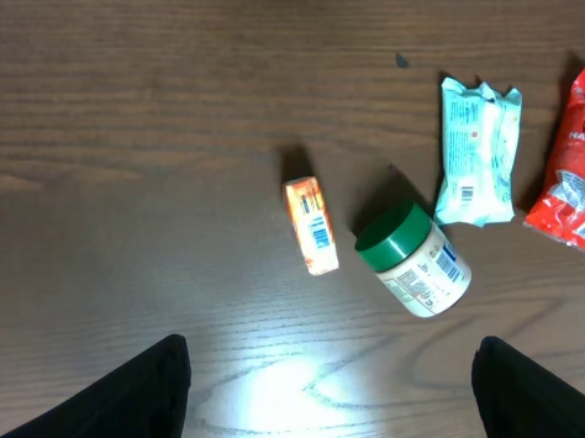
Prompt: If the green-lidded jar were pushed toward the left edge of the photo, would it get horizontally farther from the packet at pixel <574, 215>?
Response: Yes

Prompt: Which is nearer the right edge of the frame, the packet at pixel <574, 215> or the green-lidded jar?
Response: The packet

